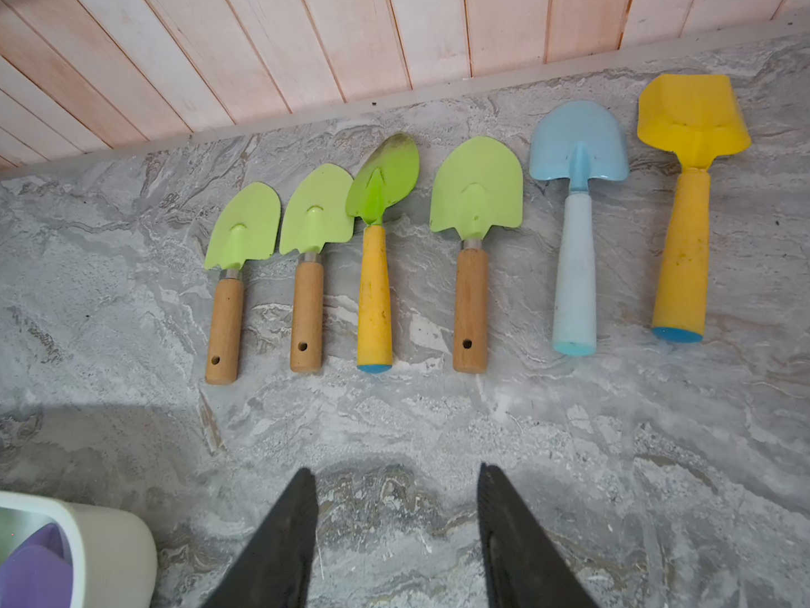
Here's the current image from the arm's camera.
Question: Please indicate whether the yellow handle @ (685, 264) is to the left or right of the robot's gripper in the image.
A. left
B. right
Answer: B

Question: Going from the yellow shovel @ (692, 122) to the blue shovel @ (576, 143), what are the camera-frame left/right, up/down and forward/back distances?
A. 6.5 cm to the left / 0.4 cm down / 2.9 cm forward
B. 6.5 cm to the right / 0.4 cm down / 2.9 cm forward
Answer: A

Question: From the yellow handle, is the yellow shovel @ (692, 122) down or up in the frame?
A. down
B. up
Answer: B

